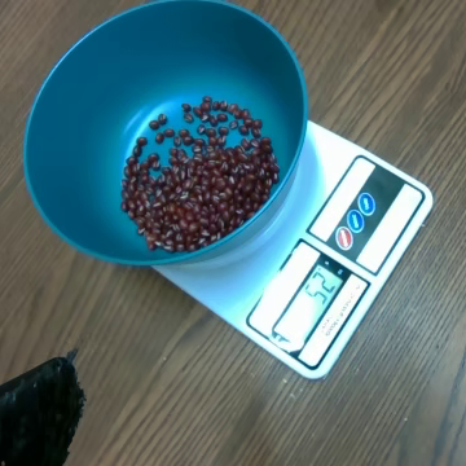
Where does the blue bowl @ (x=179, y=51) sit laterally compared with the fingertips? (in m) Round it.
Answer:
Roughly 0.07 m left.
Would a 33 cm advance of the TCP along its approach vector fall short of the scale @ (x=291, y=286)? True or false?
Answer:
false
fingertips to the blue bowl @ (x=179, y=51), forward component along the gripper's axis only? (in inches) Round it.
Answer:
9 in from the fingertips.
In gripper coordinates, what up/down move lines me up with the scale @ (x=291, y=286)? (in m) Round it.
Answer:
Move 0.08 m down.
